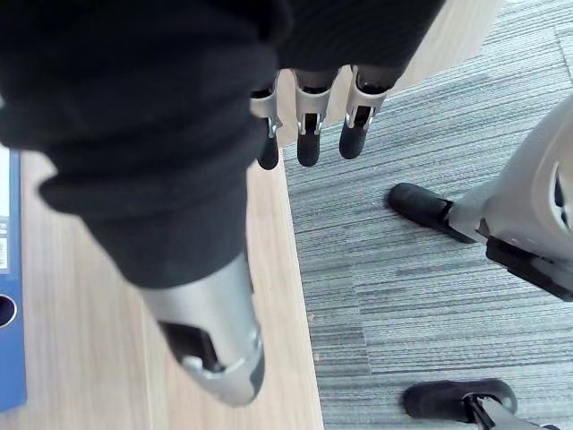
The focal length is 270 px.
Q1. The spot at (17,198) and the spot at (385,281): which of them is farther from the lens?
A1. spot at (385,281)

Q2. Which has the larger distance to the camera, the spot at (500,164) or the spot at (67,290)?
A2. spot at (500,164)

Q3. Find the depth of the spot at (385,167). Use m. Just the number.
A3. 0.591

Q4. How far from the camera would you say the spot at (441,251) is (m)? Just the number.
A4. 0.543

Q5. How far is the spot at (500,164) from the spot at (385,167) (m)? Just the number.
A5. 0.210

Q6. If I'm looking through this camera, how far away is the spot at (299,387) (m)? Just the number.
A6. 0.552

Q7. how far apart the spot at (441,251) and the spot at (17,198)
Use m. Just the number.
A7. 0.639

